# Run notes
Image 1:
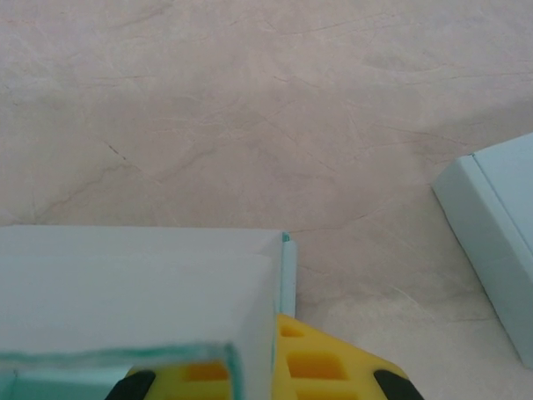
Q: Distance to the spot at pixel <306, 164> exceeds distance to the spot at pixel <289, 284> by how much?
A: 3.4 cm.
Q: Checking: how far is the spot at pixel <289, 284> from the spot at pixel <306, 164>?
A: 7.5 cm.
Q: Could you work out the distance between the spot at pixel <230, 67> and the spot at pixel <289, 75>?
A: 4.1 cm.
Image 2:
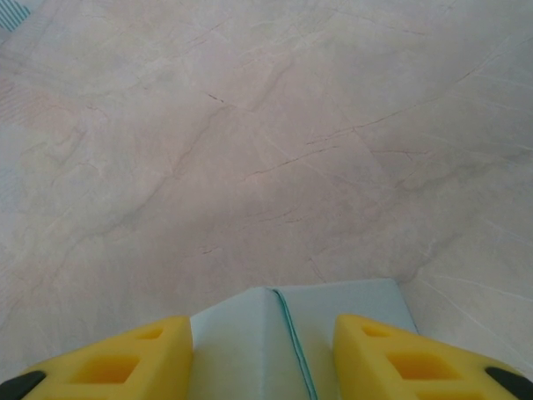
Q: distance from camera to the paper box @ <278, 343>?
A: 8.9 cm.
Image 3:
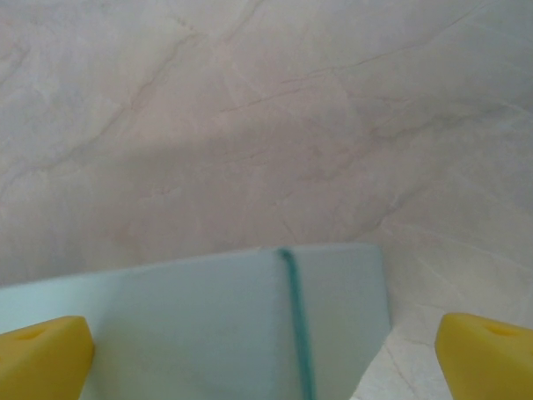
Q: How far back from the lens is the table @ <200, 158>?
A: 21.6 cm.
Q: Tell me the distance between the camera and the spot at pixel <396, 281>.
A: 15.9 cm.
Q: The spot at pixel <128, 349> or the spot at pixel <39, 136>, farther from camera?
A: The spot at pixel <39, 136>.
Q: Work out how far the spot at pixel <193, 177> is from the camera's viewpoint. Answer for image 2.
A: 26.0 cm.
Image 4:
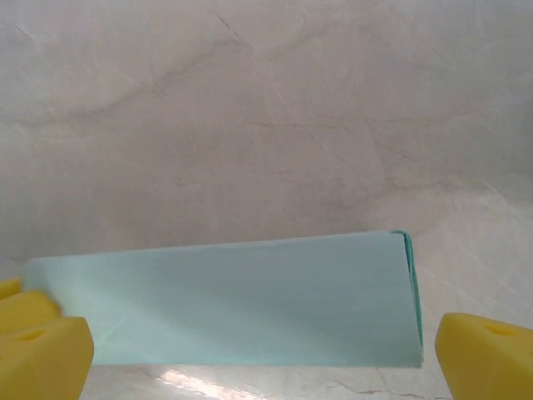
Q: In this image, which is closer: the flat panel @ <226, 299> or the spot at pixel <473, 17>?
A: The flat panel @ <226, 299>.
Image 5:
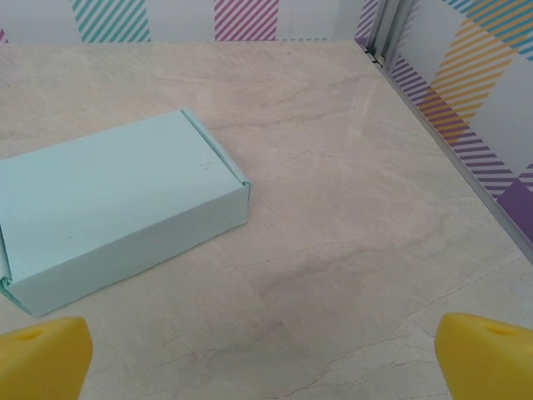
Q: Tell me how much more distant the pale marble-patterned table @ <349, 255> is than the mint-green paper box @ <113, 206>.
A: 4.4 cm.
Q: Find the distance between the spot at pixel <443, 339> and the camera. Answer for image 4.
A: 9.1 cm.
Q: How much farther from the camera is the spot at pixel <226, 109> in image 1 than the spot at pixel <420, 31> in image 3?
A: 6.9 cm.
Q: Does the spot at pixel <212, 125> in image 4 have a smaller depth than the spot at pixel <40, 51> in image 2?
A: Yes.
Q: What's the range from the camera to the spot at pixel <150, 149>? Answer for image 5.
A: 24.7 cm.
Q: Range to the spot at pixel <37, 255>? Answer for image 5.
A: 18.4 cm.
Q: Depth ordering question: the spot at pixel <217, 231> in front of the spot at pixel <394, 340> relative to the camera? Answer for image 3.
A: No.
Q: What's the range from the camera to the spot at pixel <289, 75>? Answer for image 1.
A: 23.6 cm.
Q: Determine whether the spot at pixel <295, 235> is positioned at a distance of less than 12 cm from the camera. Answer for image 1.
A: No.
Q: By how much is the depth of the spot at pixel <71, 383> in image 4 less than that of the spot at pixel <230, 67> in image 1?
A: 15.9 cm.
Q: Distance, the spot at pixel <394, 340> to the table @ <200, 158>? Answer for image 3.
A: 14.6 cm.
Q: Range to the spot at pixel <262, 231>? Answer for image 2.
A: 21.7 cm.
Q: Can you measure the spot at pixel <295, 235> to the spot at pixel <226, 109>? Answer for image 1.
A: 9.7 cm.
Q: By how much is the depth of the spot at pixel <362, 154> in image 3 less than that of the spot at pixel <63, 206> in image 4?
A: 8.3 cm.
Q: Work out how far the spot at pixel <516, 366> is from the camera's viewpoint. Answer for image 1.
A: 17.1 cm.
